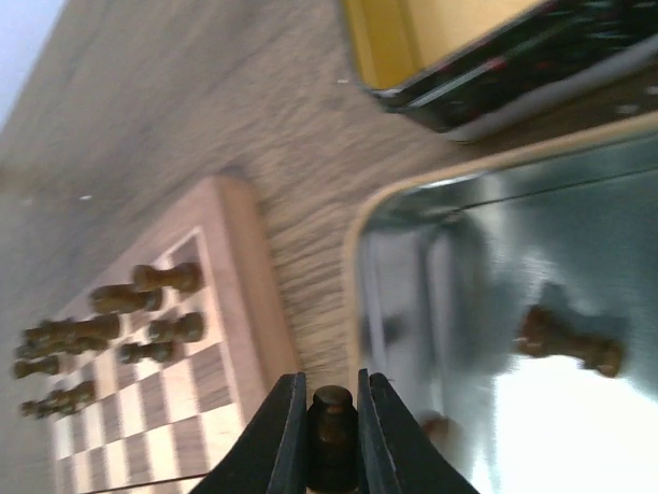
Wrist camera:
[INFO] farther from camera (the surface at column 584, row 243 vs the surface at column 469, row 183): The surface at column 584, row 243.
[INFO] shallower of the surface at column 453, row 287 and the surface at column 316, row 284: The surface at column 453, row 287.
[INFO] depth of the surface at column 440, row 52: 0.160m.
[INFO] the surface at column 564, row 17 depth value: 0.094m.
[INFO] depth at the surface at column 233, row 265: 0.203m.
